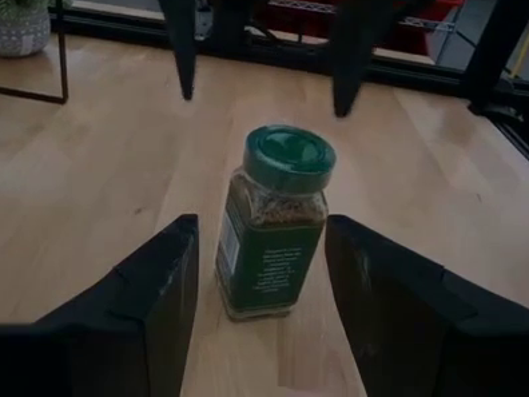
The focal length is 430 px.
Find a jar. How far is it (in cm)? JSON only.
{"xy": [271, 223], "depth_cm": 20.0}
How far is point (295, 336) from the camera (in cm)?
24.3
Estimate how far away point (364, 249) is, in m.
0.084
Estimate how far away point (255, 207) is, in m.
0.199
